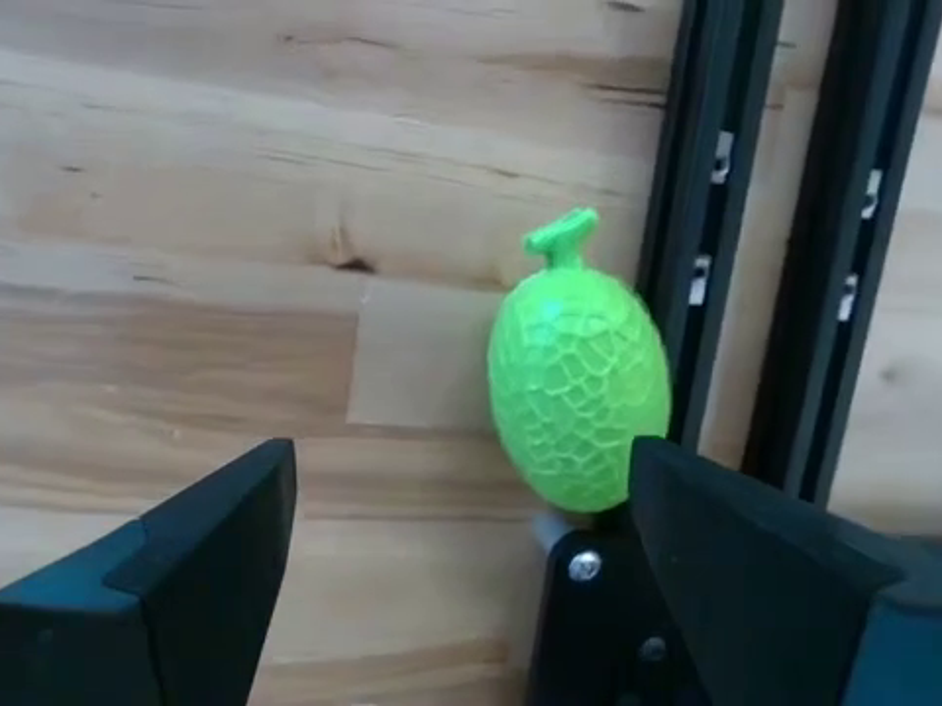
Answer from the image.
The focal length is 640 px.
Query: Left or right: which way must the jaws travel to line up with the black frame rail at [884, 40]?
Result: right
Query: Sideways, where's the green toy vegetable compared to the fingertips, in centimetres? A rough figure will do. Leave out the unit. Count left as positive.
Result: -3
Query: To aim straight at the black frame rail at [884, 40], how far up or down in the tool frame should the gripper travel, in centimetres? A rough figure will do. Leave out the unit. Use signs: + is down.
Result: -8
Query: Does the TCP fall short of the black frame rail at [884, 40] after 20 cm along its heading? True or false?
Result: false
Query: Approach-axis distance from fingertips to the green toy vegetable, please. Report lengths in centimetres. A rough figure will do. Leave out the unit.
Result: 5
